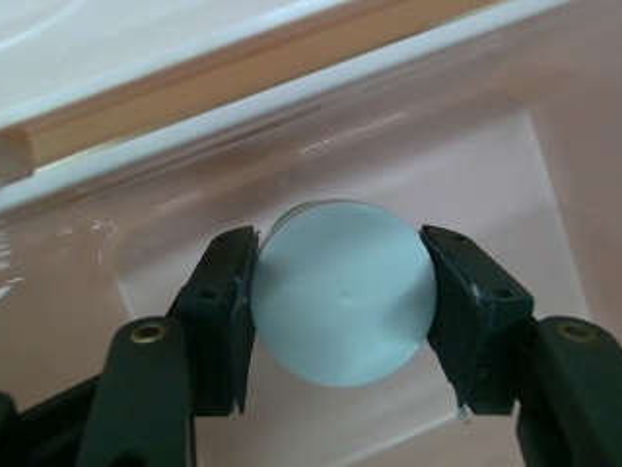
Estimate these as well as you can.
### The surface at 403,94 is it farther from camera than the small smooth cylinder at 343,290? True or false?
true

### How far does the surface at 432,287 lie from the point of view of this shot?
roughly 3.4 inches

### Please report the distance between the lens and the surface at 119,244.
roughly 7.0 inches

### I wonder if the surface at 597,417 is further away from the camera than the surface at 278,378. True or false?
false

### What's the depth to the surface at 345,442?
roughly 8.1 inches

